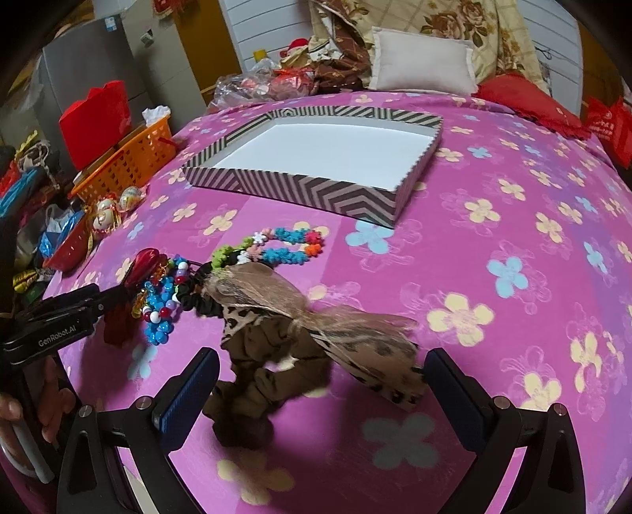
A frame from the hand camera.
How far does the camera sit from the spot at column 307, row 226 in cm?
21.1 cm
How far does the camera sit from the spot at column 458, row 385 in cm?
7.4 cm
How far does the camera sit from the spot at column 193, row 252 in cm?
22.6 cm
